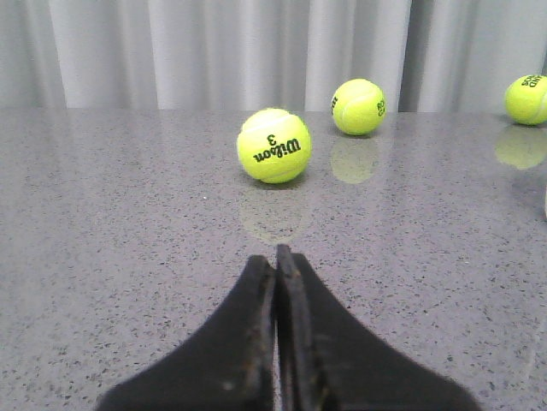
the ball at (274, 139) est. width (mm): 67
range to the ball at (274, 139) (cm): 36
